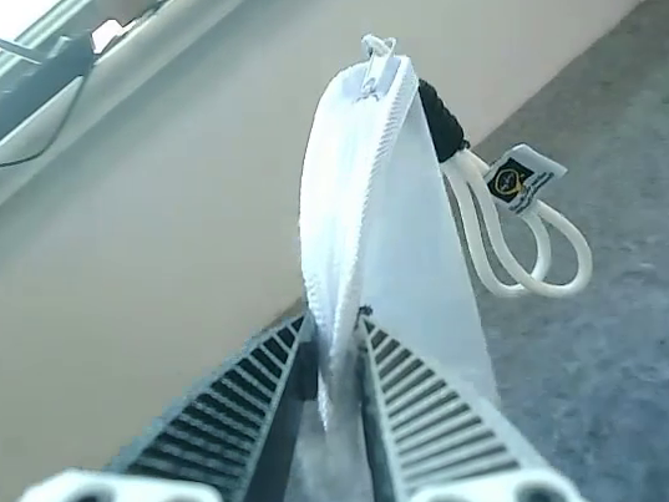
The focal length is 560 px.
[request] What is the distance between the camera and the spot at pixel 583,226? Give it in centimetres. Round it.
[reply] I'd estimate 39 cm.
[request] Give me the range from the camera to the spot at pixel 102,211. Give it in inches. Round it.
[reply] About 19 in from the camera.
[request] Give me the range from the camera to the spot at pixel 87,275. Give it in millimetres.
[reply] About 493 mm.
